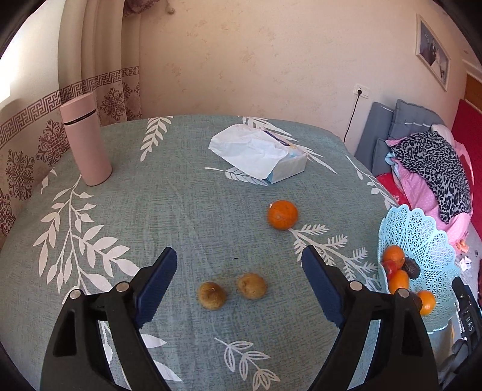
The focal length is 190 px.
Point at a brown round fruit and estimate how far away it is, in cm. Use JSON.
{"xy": [211, 296], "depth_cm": 15.2}
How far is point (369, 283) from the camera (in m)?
0.186
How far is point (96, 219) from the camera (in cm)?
21.0
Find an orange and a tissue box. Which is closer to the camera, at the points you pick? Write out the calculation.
Orange: at (282, 213), depth: about 23.0 cm
Tissue box: at (292, 164), depth: about 30.8 cm
Depths: 23.0 < 30.8
Answer: orange
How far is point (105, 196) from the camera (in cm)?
24.3
